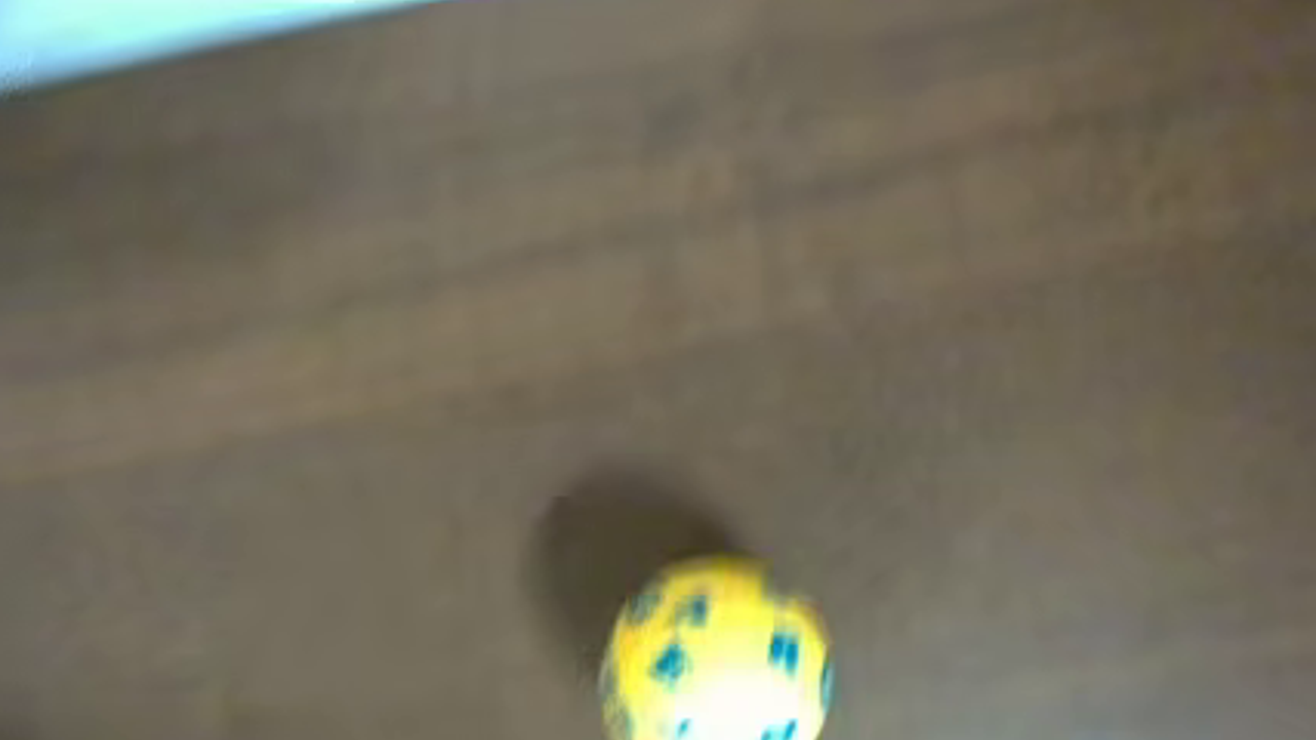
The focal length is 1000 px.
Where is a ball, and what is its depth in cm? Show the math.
Position in the image: (719, 655)
Edge pixels: (602, 679), (830, 679)
Span in the image = 830 − 602 = 228 px
Real span ≈ 6.3 cm
Distance = focal length × real span / span in the image = 1000 × 6.3 / 228 = 27.6 cm
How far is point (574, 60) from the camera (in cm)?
36.3
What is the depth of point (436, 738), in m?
0.33
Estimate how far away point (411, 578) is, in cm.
33.9
